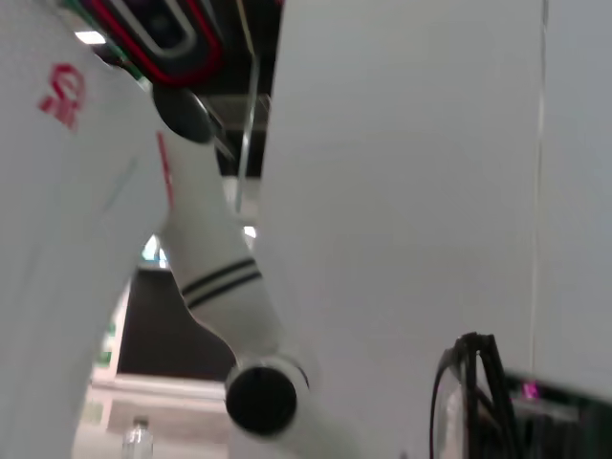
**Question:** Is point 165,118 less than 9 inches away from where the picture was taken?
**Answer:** No.

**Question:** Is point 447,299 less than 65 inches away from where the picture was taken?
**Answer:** Yes.

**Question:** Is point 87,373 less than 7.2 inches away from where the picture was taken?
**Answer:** No.

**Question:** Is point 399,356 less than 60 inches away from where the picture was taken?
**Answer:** Yes.

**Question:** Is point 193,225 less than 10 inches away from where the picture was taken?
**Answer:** No.

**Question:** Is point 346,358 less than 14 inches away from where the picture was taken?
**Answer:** No.

